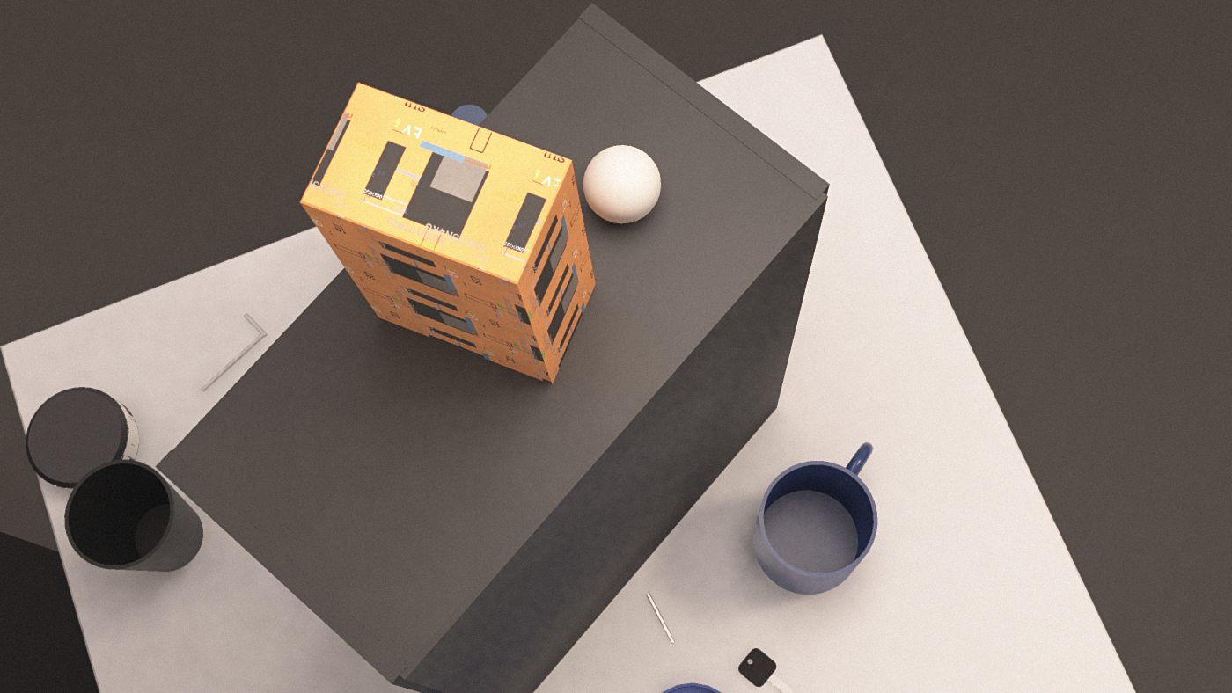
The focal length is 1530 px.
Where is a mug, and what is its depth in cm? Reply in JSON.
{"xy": [816, 524], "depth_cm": 122.9}
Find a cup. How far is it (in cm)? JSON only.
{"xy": [131, 520], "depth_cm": 124.3}
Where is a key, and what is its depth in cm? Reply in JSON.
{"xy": [761, 670], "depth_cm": 120.2}
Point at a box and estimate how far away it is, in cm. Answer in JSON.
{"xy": [455, 230], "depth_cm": 62.2}
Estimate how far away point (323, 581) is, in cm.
75.4
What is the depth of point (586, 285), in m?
0.77
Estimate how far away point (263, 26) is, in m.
2.29
